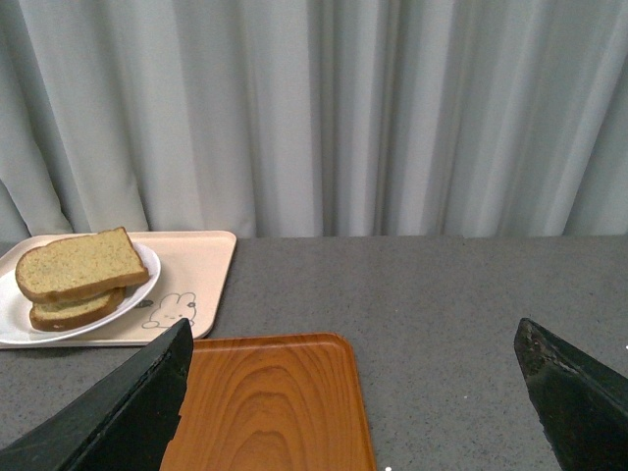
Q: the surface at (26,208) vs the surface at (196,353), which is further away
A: The surface at (26,208)
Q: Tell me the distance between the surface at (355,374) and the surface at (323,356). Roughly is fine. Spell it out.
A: Five centimetres
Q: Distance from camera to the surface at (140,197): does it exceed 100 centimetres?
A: No
